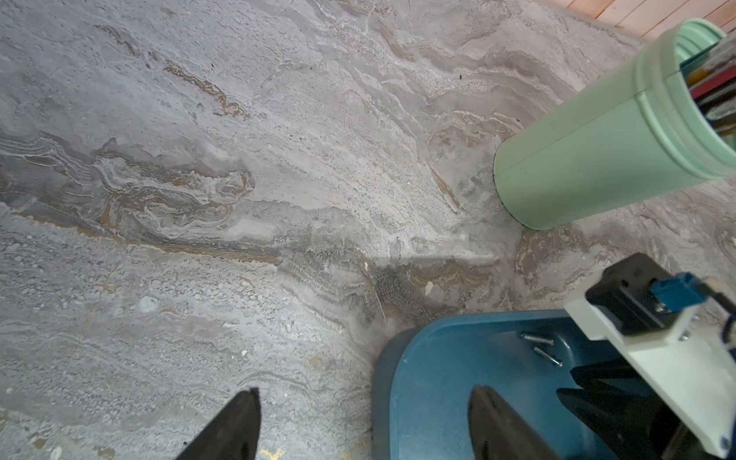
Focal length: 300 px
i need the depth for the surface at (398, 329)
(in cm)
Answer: It's roughly 24.8 cm from the lens.
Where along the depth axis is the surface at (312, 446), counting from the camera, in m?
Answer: That's 0.209 m.
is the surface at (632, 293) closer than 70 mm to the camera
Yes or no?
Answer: no
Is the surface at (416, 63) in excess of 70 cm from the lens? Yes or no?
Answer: no
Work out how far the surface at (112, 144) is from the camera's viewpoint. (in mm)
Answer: Depth: 208 mm.
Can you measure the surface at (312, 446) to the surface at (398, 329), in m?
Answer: Around 0.100 m.
